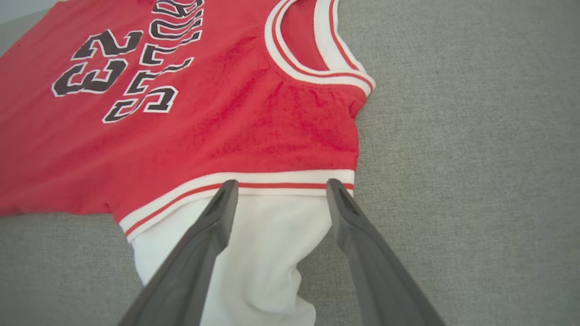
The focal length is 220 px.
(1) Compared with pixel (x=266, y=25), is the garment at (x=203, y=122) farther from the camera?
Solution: no
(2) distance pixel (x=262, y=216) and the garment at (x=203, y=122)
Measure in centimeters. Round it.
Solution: roughly 8 cm
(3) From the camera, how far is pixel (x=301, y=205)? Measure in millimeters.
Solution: 133 mm or so.
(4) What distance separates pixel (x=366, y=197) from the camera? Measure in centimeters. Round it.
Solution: Its depth is about 14 cm.
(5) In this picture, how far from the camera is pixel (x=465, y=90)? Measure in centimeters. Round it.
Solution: I'd estimate 16 cm.
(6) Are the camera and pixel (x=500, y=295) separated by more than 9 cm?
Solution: yes
